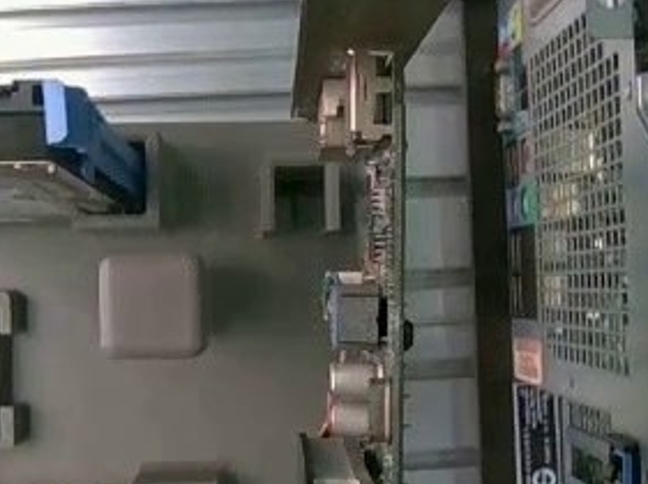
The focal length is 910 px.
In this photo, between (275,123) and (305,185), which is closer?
(305,185)

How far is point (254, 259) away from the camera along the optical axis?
394 millimetres

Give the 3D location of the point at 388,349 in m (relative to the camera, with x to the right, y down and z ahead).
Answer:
(0.010, 0.017, 0.145)

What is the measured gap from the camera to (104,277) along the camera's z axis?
0.823 ft

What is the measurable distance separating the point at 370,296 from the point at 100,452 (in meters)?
0.273

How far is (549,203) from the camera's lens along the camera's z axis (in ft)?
1.092

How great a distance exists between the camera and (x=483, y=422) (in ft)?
1.260

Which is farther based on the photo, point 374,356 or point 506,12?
point 506,12

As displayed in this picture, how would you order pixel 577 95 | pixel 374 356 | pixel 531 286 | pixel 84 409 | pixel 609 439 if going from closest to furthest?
pixel 374 356 → pixel 609 439 → pixel 577 95 → pixel 531 286 → pixel 84 409

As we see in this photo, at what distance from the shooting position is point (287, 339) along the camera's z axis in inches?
15.46

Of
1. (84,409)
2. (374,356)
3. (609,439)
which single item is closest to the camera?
(374,356)

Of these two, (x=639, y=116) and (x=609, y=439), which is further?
(x=609, y=439)

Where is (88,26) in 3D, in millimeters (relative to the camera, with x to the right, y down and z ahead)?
(-102, -92, 399)

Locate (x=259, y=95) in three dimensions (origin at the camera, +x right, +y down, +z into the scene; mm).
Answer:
(-28, -63, 401)

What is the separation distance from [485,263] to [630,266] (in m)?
0.131

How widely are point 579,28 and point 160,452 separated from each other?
238 mm

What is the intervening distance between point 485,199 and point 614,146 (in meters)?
0.121

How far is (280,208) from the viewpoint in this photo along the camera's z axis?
365mm

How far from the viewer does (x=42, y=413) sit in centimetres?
38.3

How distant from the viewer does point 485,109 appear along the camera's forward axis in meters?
0.387

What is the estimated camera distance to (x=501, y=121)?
385mm

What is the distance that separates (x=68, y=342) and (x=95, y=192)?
11.2 cm

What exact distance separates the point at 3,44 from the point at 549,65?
0.755 feet
